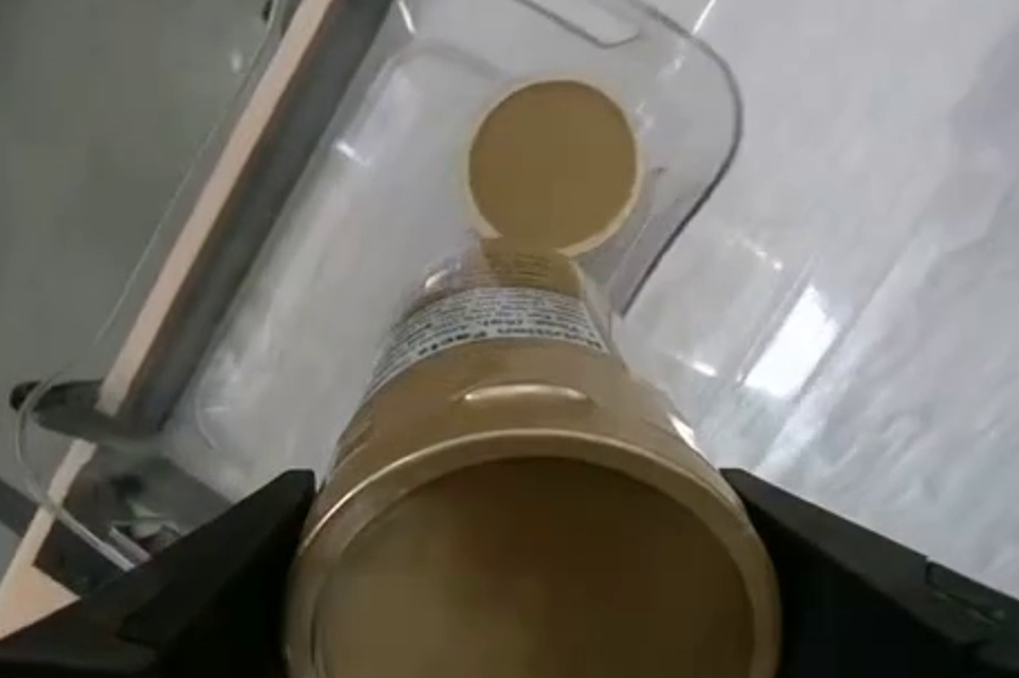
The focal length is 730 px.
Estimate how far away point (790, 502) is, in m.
0.093
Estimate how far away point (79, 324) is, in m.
1.353
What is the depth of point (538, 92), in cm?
22.3
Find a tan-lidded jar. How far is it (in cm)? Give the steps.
Location: (536, 612)
Opposite edges: (315, 506), (741, 506)
Apparent size = 741 - 315 = 426 px
Actual size ≈ 4.7 cm
Depth = focal length · actual size / apparent size = 730 · 4.7 / 426 = 8.1 cm
